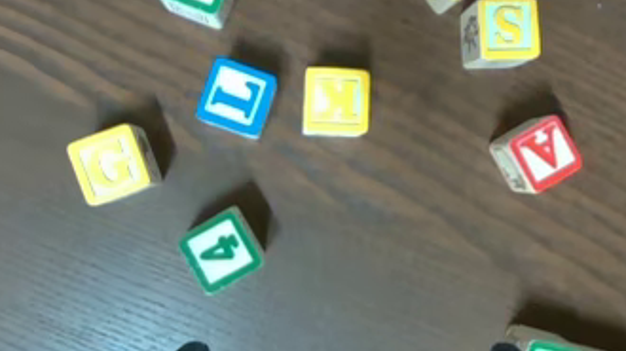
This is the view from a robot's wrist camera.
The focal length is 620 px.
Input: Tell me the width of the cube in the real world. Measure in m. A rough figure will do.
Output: 0.04m
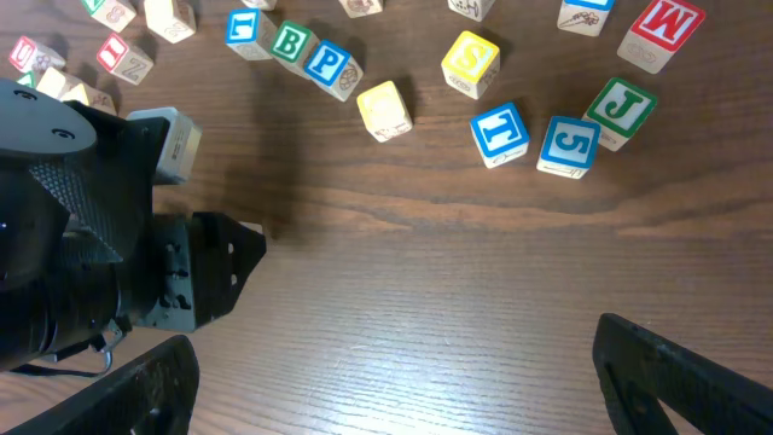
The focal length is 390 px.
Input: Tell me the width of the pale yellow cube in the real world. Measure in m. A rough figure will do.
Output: 0.03m
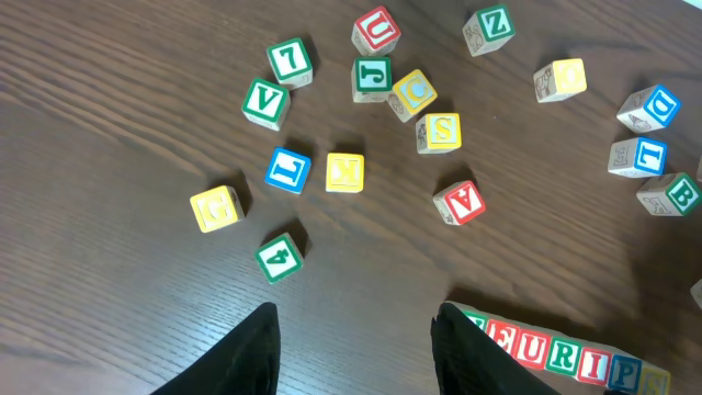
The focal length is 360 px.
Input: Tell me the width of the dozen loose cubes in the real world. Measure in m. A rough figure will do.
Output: 0.03m
